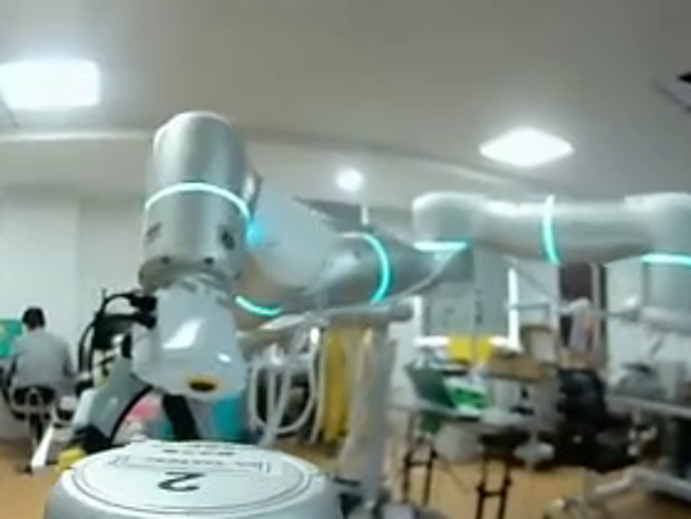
What's the depth to the spot at pixel (x=16, y=357)? 3.25 meters
Where along the depth axis is the spot at pixel (x=48, y=127), counting from the camera? 3.35 meters
Between the spot at pixel (x=176, y=137) and the spot at pixel (x=45, y=149), what's closest to the camera? the spot at pixel (x=176, y=137)
How distant is the spot at pixel (x=16, y=357) from the spot at pixel (x=48, y=127)? 1.77 meters
In this picture, how far from the camera is the spot at pixel (x=450, y=465)? 3.80 meters
How long would a straight line from the spot at pixel (x=450, y=465) to the spot at pixel (x=62, y=384) be? 3.00 meters
How far is the spot at pixel (x=62, y=384) from me, looking through this camera? 3.25 meters
